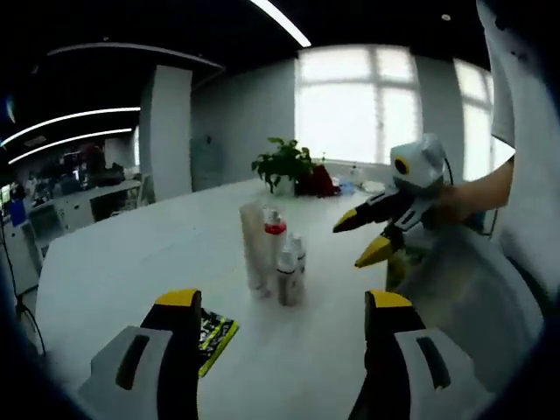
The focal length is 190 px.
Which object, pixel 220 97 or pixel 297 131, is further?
pixel 220 97

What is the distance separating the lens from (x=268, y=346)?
0.222 metres

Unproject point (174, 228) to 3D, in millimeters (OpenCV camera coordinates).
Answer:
(-412, 76, 612)

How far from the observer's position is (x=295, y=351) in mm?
213

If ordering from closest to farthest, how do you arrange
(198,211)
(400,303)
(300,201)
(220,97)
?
(400,303)
(198,211)
(300,201)
(220,97)

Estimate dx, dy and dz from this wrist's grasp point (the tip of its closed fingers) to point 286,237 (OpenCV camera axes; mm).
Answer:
(8, 3, 221)

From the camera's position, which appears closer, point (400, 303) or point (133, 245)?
point (400, 303)

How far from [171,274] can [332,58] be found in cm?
303.3

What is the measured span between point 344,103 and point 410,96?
971mm

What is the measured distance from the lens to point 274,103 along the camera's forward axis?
2.526 meters

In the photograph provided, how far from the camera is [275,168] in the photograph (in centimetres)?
105.0

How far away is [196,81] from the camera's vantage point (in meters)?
2.977

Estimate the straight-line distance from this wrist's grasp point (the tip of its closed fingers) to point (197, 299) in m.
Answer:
0.058

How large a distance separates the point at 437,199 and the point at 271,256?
29.2cm

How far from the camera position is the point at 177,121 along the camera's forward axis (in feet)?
7.819

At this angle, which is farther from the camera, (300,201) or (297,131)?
(297,131)

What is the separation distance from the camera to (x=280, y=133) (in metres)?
2.615

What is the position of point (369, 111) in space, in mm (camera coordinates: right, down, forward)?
(1140, -1287, 2023)

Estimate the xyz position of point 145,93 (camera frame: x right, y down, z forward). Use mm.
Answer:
(-2241, -1877, 1929)

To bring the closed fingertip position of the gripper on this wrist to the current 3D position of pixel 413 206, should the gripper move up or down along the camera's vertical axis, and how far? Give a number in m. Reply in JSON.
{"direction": "up", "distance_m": 0.053}

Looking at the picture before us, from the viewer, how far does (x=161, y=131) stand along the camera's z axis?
7.192 feet

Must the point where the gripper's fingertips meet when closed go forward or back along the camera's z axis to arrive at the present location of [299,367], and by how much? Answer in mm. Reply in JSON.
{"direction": "forward", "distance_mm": 60}

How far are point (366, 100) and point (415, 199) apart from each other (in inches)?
97.30

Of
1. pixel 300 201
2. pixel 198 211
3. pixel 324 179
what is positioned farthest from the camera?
pixel 324 179

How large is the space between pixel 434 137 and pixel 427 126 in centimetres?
242.6

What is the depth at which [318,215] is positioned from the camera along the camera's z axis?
0.788 metres

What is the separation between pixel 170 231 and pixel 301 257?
52.3cm
